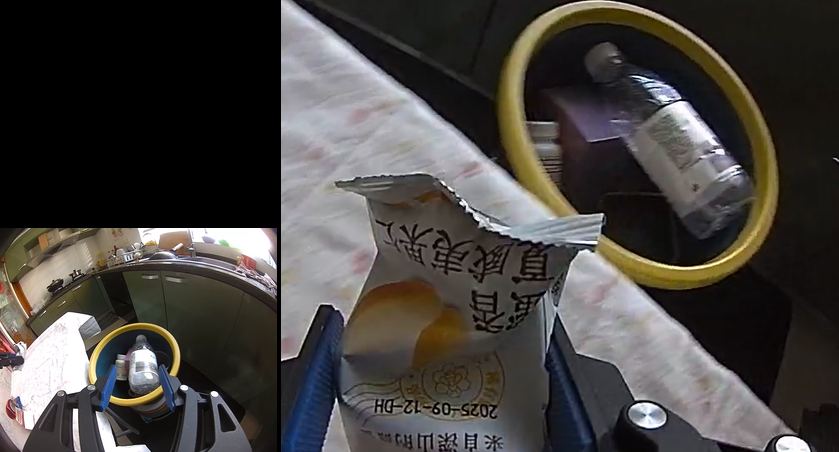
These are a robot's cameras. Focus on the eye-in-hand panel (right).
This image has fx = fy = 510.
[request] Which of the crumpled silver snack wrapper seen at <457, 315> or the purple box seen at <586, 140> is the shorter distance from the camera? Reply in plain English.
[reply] Between the purple box seen at <586, 140> and the crumpled silver snack wrapper seen at <457, 315>, the nearer to the camera turns out to be the crumpled silver snack wrapper.
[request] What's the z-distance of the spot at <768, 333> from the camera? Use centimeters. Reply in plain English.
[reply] From where the picture was taken, the spot at <768, 333> is about 117.3 cm away.
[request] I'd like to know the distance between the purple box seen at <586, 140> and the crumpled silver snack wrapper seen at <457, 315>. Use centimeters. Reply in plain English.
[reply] The distance of the purple box seen at <586, 140> from the crumpled silver snack wrapper seen at <457, 315> is about 31.4 cm.
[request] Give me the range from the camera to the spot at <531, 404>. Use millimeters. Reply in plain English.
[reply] The spot at <531, 404> has a depth from the camera of 97 mm.
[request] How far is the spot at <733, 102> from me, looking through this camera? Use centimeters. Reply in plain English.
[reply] The range from the camera to the spot at <733, 102> is 42.6 cm.
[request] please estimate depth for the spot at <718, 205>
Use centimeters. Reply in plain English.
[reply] The distance from the camera to the spot at <718, 205> is 36.3 cm.
